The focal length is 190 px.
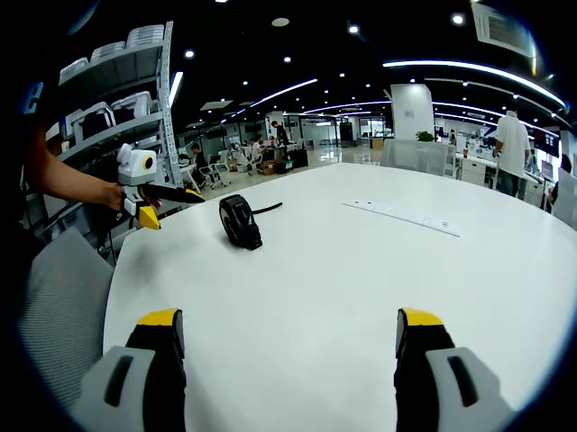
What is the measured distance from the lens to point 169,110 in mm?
788

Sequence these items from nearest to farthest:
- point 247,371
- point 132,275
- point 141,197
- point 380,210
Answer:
1. point 247,371
2. point 141,197
3. point 132,275
4. point 380,210

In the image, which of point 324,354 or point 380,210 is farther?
point 380,210

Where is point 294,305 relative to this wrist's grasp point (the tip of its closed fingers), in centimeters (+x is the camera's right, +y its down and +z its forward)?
(-0.1, 3.6, 8.2)

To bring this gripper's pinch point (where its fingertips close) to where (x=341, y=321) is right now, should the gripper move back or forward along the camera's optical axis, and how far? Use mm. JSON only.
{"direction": "forward", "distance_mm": 52}

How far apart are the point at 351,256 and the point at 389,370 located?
7.24 inches

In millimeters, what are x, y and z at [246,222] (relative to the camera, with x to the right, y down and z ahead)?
(-78, 1, 325)

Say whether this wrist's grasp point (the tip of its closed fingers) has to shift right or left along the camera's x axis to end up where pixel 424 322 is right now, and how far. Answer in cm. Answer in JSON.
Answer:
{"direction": "right", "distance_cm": 6.8}

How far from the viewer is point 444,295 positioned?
16.8cm

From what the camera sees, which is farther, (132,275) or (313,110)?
(313,110)

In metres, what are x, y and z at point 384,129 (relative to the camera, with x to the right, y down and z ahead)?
(3.008, -3.022, 5.141)

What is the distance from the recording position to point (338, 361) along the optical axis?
136mm

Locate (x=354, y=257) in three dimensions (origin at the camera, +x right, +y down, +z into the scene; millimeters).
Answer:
(95, 54, 273)

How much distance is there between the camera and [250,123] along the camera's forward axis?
19.248ft

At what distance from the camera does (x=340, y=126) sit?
5.463m

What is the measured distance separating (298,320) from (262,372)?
70mm

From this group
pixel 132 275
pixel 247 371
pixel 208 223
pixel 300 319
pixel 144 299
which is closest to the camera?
pixel 247 371

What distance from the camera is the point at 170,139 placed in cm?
85.1

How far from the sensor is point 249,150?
5.097 m

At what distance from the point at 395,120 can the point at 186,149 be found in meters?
6.594

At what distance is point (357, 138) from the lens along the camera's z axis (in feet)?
18.342

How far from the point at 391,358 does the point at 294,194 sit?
1.695 feet

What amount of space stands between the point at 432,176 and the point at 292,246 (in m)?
0.755

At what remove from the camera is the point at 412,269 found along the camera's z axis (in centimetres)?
22.5

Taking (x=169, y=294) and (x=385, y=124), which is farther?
(x=385, y=124)

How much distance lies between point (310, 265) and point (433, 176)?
0.771 m

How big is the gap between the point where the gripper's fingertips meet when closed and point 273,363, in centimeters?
7.4
